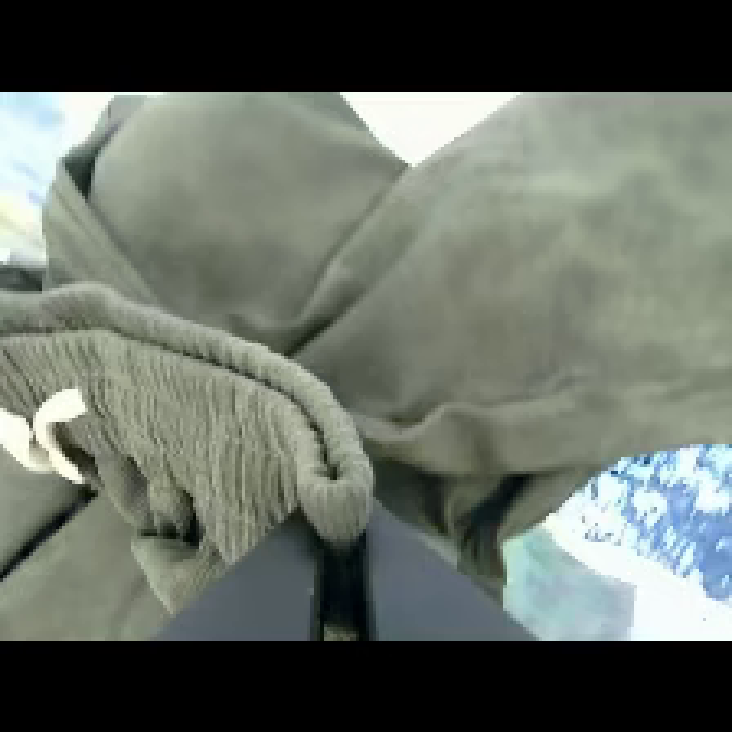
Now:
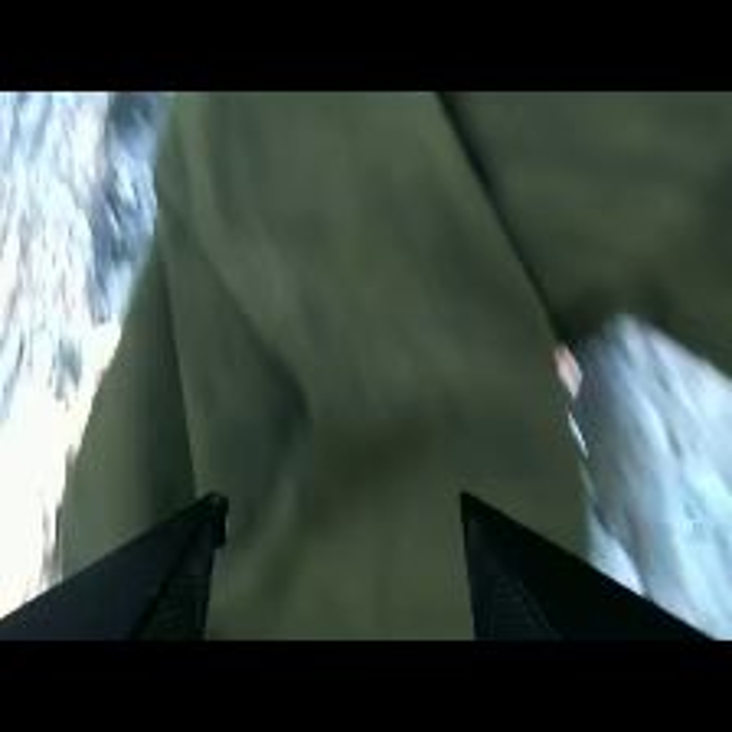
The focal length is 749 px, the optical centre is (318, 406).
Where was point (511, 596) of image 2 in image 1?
on the gripper
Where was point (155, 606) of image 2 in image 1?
on the gripper
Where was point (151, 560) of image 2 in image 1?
on the gripper
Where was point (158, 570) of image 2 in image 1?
on the gripper
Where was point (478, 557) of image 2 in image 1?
on the gripper
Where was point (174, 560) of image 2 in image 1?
on the gripper
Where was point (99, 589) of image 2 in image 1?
on the gripper
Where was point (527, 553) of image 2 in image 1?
on the gripper
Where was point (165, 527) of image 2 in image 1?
on the gripper
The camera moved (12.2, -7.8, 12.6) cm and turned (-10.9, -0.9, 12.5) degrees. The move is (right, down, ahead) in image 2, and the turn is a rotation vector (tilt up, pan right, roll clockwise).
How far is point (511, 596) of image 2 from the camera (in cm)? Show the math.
Same point in image 1: it moves with the camera, so can't triangulate
Depth by eye ≈ 13.0 cm
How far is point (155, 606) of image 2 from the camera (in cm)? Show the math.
Same point in image 1: it moves with the camera, so can't triangulate
Depth by eye ≈ 11.9 cm
